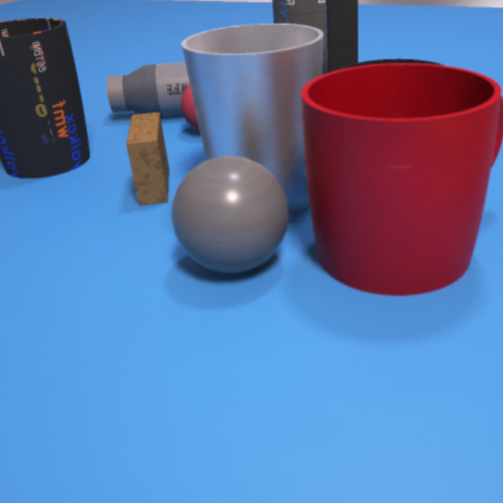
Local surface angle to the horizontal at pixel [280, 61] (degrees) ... 86
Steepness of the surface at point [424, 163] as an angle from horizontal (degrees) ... 89
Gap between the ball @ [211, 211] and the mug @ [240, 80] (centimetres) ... 1.9
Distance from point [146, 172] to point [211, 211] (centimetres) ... 11.3
